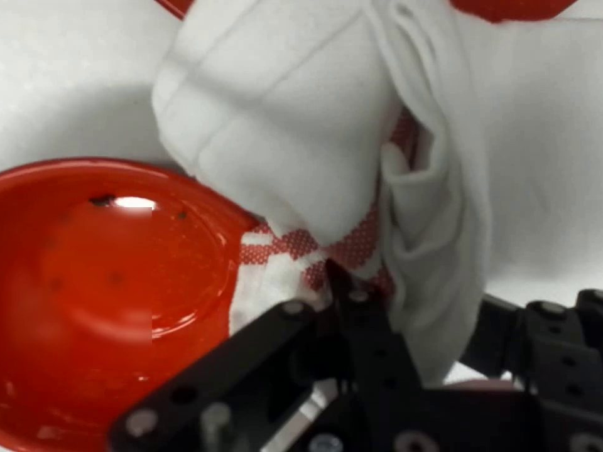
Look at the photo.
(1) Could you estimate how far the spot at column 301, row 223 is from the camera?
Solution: Roughly 0.139 m from the viewpoint.
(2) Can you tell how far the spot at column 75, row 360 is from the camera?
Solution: Estimated at 0.249 m.
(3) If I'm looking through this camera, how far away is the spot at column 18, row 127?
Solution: Its depth is about 0.201 m.
